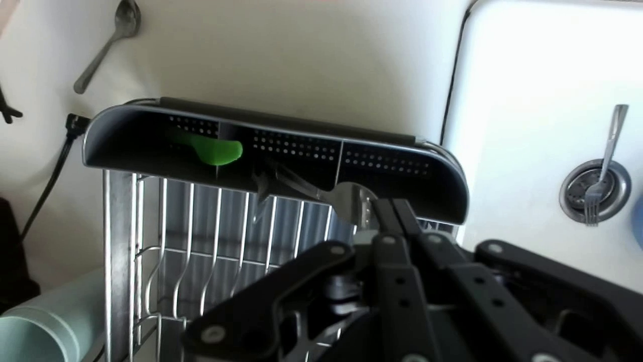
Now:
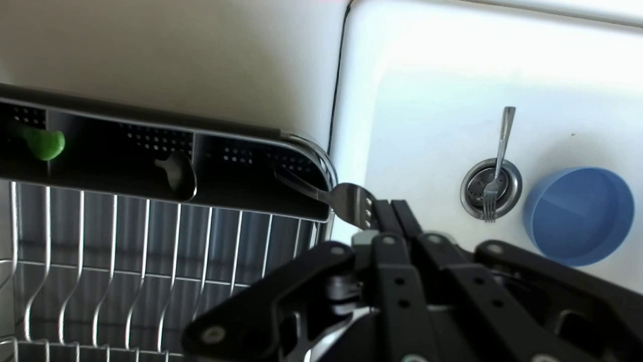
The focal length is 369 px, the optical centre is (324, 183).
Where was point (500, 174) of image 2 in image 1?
[606, 175]
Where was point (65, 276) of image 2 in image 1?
[198, 263]
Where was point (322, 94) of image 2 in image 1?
[435, 98]
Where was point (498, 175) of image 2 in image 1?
[603, 177]
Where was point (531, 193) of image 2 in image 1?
[640, 196]
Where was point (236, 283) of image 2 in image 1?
hidden
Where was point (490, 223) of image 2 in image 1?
[592, 227]
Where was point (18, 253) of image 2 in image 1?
[165, 242]
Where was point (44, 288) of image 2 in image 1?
[185, 273]
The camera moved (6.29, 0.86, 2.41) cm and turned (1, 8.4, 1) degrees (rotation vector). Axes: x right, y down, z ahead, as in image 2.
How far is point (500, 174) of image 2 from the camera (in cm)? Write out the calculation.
Match in image 1: (606, 175)
Lens distortion: small
Without the rotation = (606, 175) rotated by (-1, -8.4, -1) degrees = (528, 178)
Shift in x = 528 - 500 = 28 px
Pixels from centre = 528 - 324 = 204 px
Depth = (focal length * move right - pixels from centre * move ahead) / shift = (369 * 6.29 - 204 * 2.41) / 28 = (2321.01 - 491.64) / 28 = 1829.37 / 28 = 65.3 cm
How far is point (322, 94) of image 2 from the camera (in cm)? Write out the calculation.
Match in image 1: (435, 98)
Lens distortion: small
Without the rotation = (435, 98) rotated by (-1, -8.4, -1) degrees = (376, 106)
Shift in x = 376 - 322 = 54 px
Pixels from centre = 376 - 324 = 52 px
Depth = (focal length * move right - pixels from centre * move ahead) / shift = (369 * 6.29 - 52 * 2.41) / 54 = (2321.01 - 125.32) / 54 = 2195.69 / 54 = 40.7 cm
